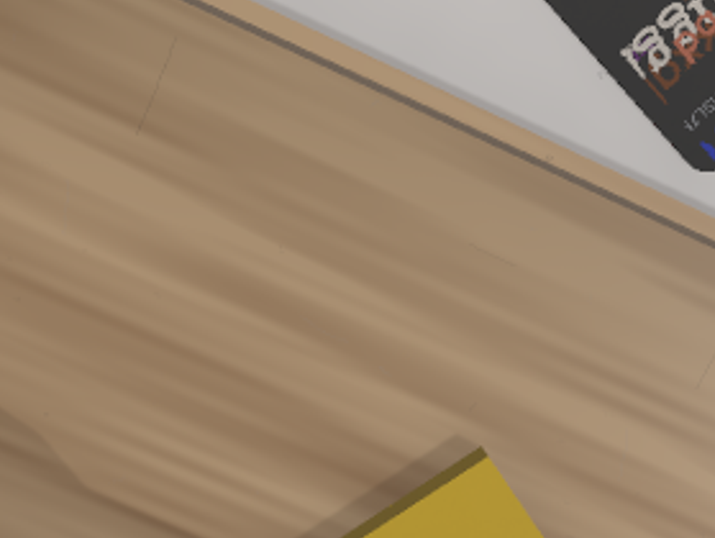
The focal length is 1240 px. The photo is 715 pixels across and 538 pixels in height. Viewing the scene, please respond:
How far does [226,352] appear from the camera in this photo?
0.564ft

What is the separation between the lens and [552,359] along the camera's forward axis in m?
0.178

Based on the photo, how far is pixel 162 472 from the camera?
0.571 feet

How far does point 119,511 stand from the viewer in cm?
17.4

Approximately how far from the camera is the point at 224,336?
0.172 metres

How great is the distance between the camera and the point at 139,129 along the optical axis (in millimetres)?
165

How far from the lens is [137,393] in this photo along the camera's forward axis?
17.2 cm

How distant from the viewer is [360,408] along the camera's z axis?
176 millimetres

